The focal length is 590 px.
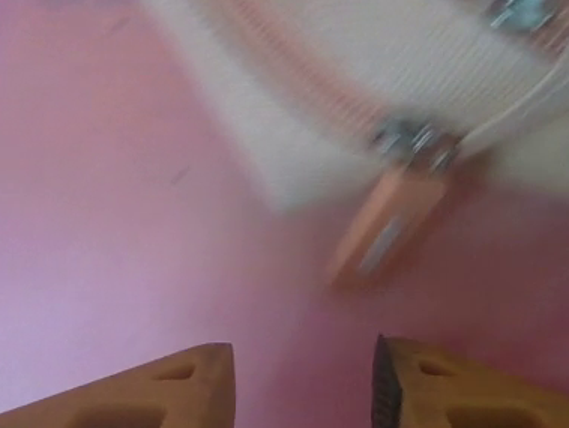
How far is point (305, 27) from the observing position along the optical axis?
0.092 m

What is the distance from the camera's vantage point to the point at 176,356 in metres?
0.087

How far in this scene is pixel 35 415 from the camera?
71mm

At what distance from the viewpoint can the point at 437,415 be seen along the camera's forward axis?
0.230ft

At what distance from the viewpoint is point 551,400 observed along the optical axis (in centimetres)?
7.3
